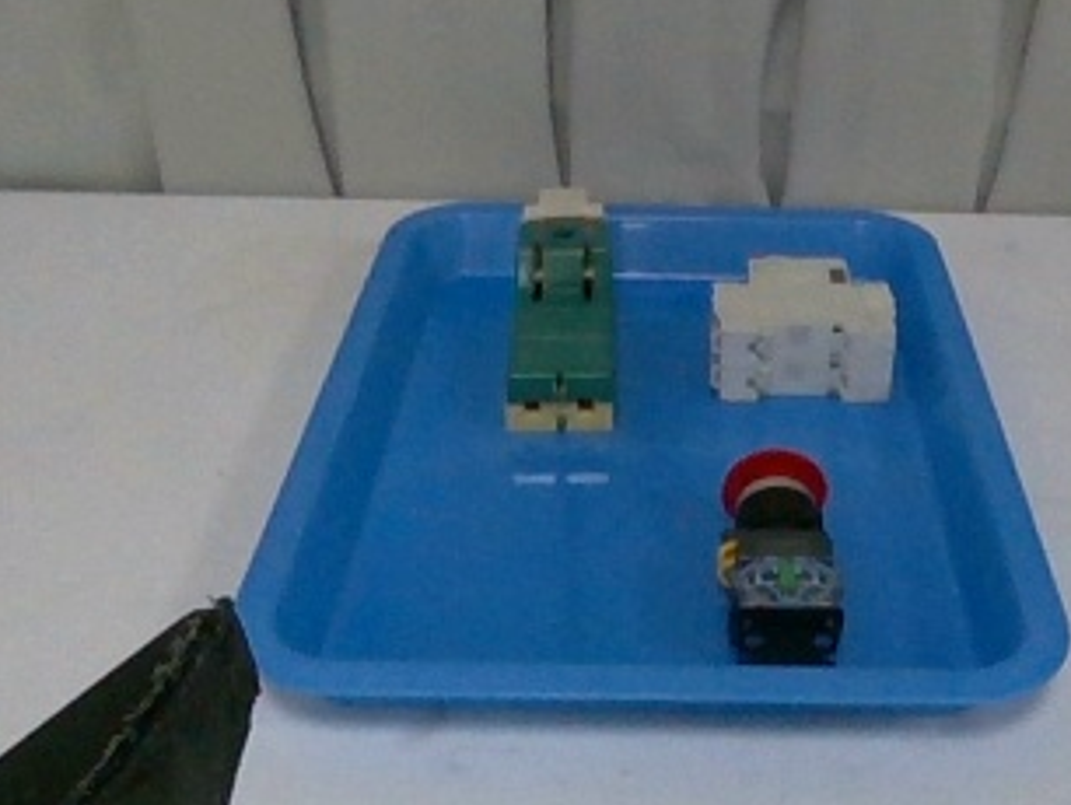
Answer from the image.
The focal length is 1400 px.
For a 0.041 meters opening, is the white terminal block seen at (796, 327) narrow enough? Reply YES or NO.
NO
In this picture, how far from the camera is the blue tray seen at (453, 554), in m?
roughly 0.508 meters
